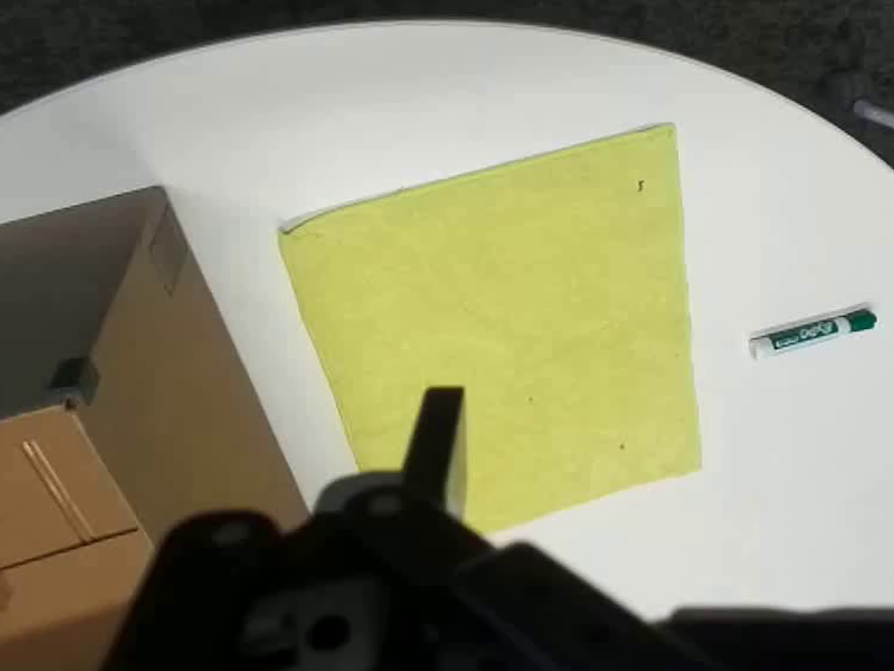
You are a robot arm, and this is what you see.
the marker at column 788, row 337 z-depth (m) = 0.80
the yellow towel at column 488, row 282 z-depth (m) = 0.70
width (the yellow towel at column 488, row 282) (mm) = 309
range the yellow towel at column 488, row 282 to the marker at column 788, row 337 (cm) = 29
